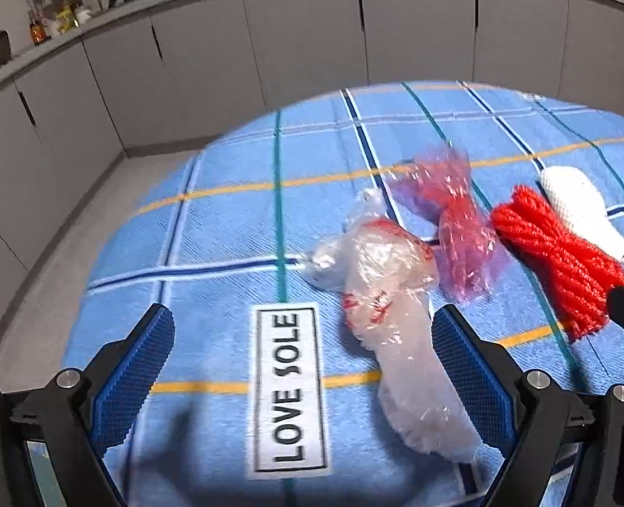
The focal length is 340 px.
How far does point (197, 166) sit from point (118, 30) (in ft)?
4.502

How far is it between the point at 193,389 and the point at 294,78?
1.319 metres

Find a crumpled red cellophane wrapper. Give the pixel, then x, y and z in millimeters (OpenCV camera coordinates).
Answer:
(455,228), at (85, -13, 190)

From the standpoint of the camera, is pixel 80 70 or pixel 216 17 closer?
pixel 216 17

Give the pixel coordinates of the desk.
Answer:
[212, 250]

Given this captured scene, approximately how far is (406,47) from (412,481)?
1327 millimetres

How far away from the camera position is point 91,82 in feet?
4.078

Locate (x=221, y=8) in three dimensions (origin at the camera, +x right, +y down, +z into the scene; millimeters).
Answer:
(-338, -912, 1023)

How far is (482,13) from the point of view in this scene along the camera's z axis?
0.921 metres

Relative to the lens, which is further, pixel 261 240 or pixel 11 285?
pixel 11 285

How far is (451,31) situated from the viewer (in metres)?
1.004

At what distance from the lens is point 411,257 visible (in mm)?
160

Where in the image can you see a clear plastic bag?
(391, 328)

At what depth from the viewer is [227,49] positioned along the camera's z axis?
115.7 centimetres

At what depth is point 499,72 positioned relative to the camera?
108.8cm

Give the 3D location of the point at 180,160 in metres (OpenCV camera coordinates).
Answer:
(-0.633, -0.436, 1.528)

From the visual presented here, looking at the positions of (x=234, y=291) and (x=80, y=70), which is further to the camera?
(x=80, y=70)

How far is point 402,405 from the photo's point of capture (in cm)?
12.8

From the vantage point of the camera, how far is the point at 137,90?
4.318ft

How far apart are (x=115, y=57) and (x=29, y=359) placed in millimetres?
1302
